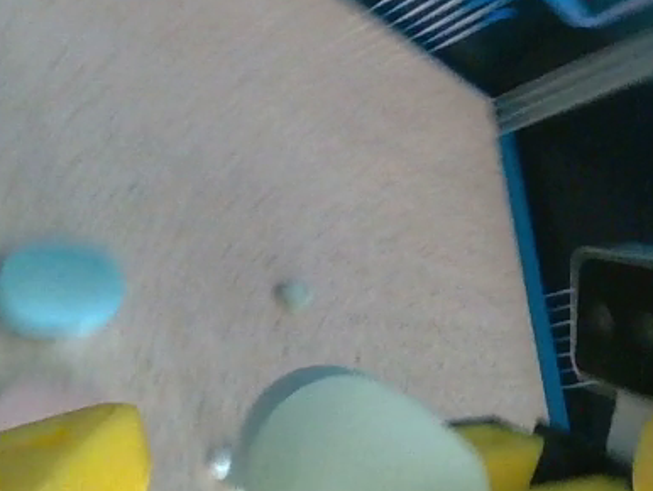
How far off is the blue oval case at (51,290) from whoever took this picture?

30.7 centimetres

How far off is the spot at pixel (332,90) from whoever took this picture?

56.4 centimetres

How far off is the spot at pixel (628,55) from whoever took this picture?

74.9 centimetres

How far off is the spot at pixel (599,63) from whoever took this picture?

77.0 centimetres

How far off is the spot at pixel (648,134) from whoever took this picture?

74.3 centimetres

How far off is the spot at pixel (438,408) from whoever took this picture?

55.0 centimetres

